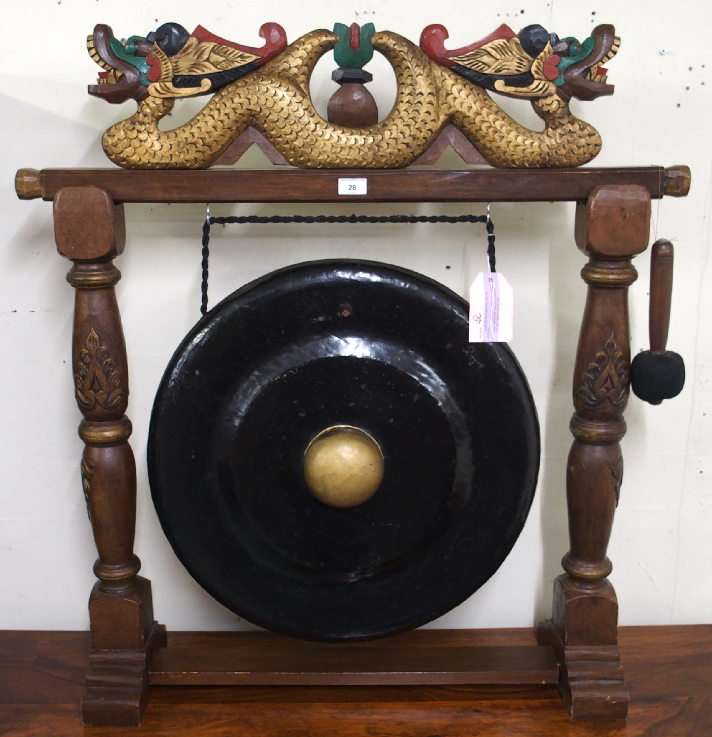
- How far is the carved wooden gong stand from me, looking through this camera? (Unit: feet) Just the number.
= 6.5
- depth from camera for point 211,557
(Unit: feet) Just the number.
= 6.2
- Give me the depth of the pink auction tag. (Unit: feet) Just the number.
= 6.0
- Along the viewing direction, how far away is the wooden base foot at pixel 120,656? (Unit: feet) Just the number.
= 6.3
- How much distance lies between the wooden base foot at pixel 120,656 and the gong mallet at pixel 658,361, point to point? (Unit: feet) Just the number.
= 3.1
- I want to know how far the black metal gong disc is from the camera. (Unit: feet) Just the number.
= 6.1
